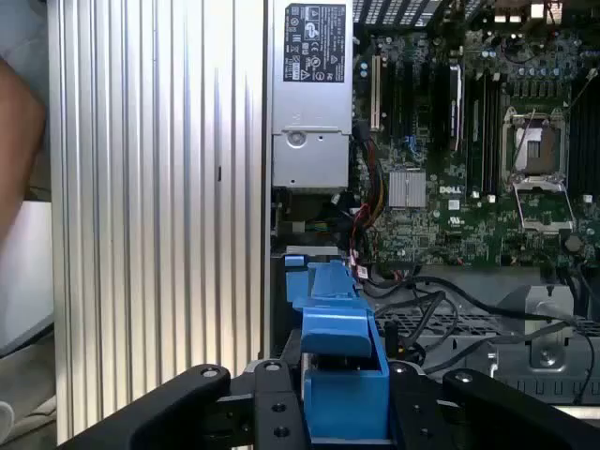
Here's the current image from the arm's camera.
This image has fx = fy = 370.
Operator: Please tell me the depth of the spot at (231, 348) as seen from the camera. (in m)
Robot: 0.472 m.
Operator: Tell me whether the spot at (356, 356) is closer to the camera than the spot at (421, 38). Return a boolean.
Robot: True
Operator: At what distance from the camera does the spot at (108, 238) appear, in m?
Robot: 0.467 m.
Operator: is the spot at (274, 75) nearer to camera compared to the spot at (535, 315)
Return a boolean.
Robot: True
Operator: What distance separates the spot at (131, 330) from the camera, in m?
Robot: 0.469 m.
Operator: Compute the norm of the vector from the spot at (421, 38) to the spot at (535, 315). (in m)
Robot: 0.336 m.
